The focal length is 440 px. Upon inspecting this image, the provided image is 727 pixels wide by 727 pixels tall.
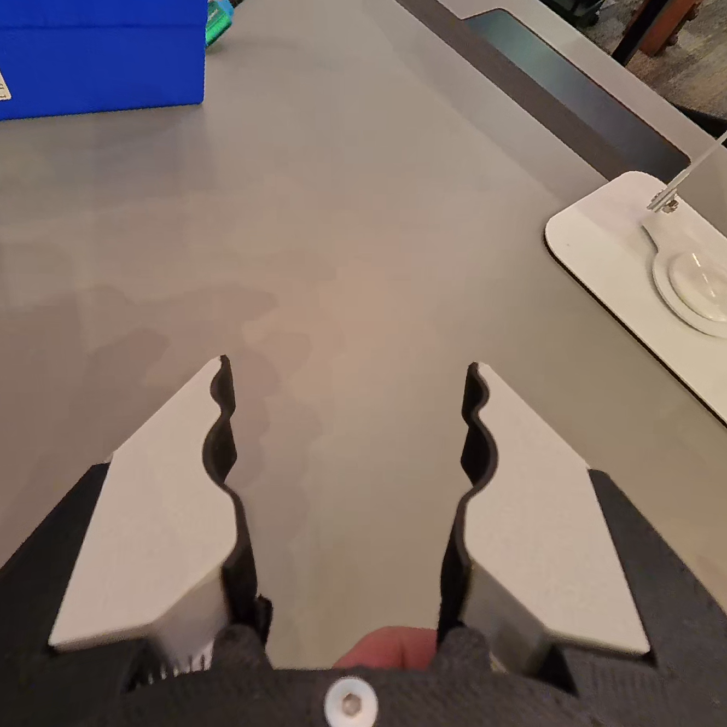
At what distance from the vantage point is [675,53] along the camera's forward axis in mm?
2352

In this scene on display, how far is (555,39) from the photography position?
1.668 ft

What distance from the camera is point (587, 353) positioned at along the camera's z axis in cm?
30.2

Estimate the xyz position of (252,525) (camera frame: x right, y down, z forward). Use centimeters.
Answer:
(-5.2, 7.7, 19.6)

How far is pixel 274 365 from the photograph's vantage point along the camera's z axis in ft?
0.786

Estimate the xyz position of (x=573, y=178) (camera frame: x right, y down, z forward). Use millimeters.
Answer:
(175, -151, 395)

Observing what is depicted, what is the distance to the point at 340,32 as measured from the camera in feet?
1.355

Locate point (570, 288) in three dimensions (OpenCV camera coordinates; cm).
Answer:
(14.7, -5.0, 32.8)

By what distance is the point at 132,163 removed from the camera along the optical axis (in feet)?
0.928

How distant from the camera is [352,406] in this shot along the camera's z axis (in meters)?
0.239

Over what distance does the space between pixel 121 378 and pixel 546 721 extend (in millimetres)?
222

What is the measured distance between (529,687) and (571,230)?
1.185 feet

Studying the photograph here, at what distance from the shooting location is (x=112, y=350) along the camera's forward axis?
22.0 centimetres

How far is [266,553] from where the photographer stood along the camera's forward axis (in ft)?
0.629
